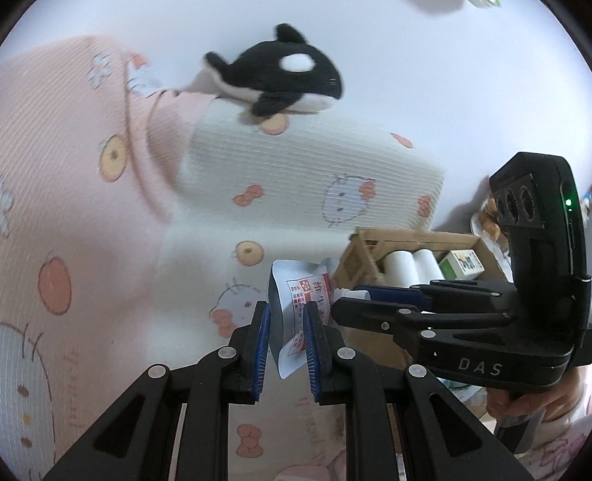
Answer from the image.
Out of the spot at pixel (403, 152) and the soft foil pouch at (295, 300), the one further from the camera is the spot at pixel (403, 152).
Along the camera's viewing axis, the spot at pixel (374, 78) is 38.7 cm out.
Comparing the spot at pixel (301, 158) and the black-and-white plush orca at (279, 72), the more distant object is the spot at pixel (301, 158).
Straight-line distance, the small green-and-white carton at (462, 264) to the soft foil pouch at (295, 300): 32.8 cm.
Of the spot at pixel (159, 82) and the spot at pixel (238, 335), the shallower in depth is the spot at pixel (238, 335).
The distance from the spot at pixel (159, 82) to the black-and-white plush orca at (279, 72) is 24.2 cm.
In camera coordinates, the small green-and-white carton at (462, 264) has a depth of 30.8 cm.
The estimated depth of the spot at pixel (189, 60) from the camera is 30.4 cm.
